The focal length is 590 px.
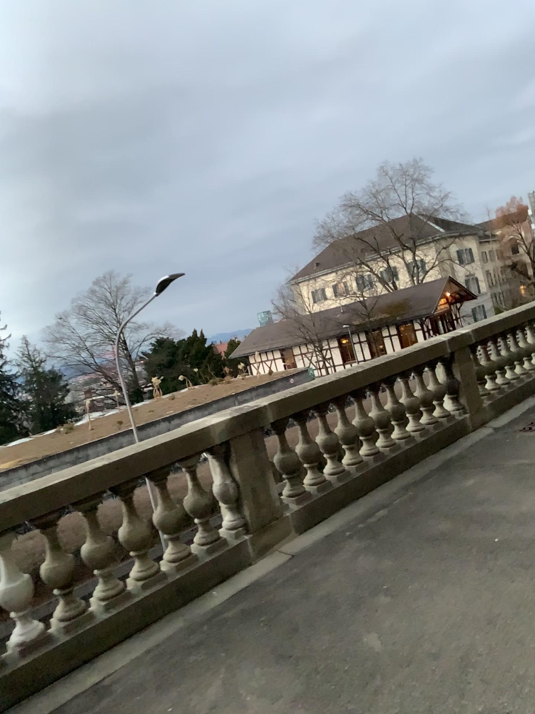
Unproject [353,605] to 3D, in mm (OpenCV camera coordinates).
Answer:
(477, 1391, 3209)

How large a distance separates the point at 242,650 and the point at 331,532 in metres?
1.52

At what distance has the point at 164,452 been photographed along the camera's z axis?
3998 millimetres

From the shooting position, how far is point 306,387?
4910 mm

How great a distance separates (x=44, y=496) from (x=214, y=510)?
1.27 metres

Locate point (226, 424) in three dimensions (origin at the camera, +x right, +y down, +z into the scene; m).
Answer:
(-0.29, 0.54, 4.30)

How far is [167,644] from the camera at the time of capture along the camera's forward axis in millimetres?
3357

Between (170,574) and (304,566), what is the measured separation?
89cm

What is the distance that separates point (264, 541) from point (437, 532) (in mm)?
1274

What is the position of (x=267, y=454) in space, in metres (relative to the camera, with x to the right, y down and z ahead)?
(0.01, 0.82, 4.60)

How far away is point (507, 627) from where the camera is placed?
2.63m

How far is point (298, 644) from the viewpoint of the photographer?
117 inches

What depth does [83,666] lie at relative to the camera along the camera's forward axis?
332 cm

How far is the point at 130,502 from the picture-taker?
3.76 meters

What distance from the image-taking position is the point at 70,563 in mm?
3504

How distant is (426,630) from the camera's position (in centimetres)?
278
